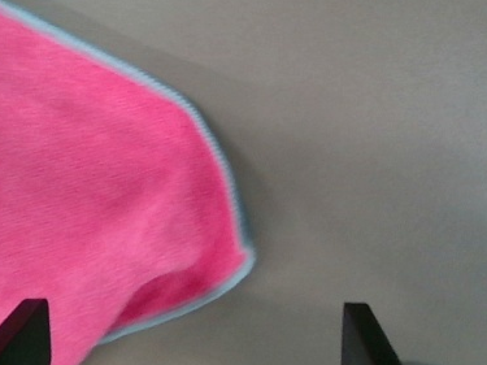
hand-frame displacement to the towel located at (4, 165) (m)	left: 0.09, up: 0.04, forward: 0.06
